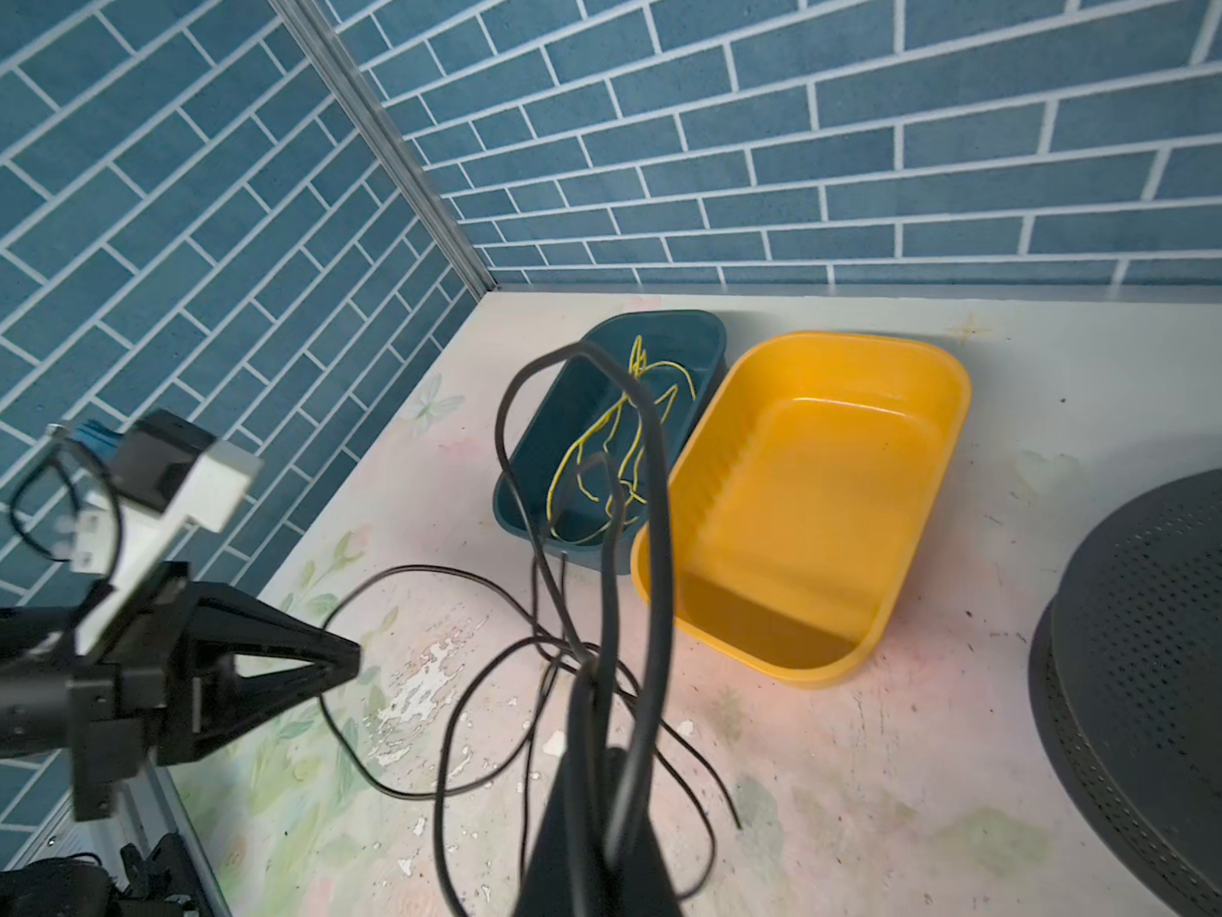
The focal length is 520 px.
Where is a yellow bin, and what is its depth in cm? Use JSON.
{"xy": [813, 463], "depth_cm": 41.6}
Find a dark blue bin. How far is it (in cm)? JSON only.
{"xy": [685, 335], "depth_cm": 50.5}
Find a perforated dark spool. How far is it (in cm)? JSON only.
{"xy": [1168, 704], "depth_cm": 21.6}
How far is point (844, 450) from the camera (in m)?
0.410
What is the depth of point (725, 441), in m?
0.426
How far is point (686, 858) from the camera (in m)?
0.316
